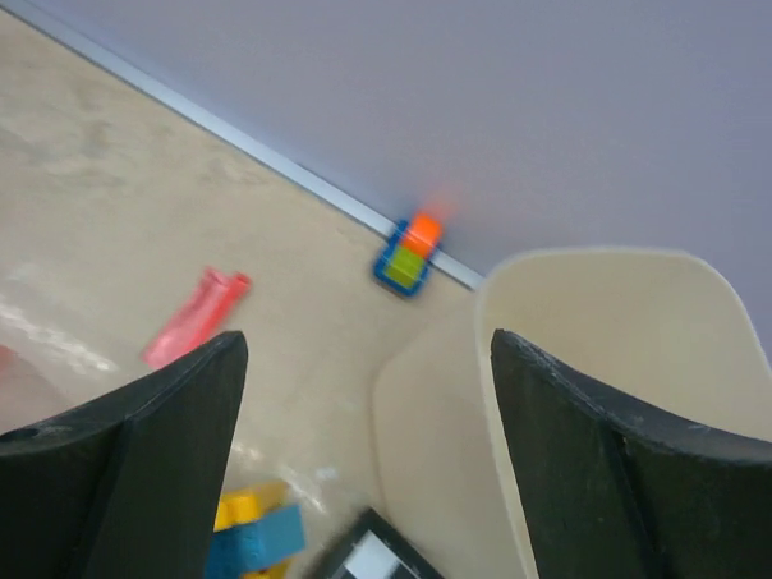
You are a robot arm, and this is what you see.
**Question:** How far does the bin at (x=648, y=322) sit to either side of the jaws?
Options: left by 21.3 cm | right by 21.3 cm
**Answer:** right by 21.3 cm

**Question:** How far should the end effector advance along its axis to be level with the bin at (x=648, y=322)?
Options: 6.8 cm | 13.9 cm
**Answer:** 13.9 cm

